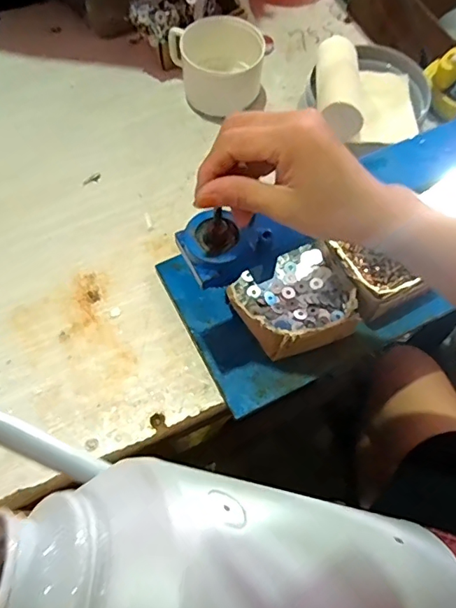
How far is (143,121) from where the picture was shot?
68.0 cm

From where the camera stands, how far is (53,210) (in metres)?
0.631

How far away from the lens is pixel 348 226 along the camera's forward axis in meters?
0.320

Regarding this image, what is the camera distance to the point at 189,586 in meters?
0.231

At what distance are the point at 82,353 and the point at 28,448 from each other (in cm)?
23.2

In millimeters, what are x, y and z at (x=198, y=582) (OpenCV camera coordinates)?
(-14, 135, 233)

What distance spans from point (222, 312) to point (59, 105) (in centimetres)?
39.5

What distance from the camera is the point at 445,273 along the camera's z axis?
34.7 centimetres

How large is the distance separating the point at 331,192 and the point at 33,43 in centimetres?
65.2

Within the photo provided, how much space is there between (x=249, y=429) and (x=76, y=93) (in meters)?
0.775

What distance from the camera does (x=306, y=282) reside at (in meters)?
0.546

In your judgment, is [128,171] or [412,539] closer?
[412,539]

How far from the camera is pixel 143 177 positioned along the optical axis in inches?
25.45

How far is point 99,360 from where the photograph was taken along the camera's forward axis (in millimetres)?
530

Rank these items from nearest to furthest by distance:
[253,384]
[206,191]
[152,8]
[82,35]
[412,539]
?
[206,191] → [412,539] → [253,384] → [152,8] → [82,35]

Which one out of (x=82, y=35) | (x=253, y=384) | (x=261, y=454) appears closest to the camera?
(x=253, y=384)

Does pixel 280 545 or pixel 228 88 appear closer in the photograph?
pixel 280 545

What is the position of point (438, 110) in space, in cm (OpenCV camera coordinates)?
(29.5, -27.2, 69.2)

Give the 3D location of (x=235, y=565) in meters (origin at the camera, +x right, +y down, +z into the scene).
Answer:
(0.004, 0.135, 0.249)

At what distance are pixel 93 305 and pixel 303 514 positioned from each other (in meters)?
0.342

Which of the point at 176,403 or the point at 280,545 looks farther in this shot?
the point at 176,403

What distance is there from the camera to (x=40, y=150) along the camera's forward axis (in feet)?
2.181

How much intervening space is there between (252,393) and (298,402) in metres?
0.697
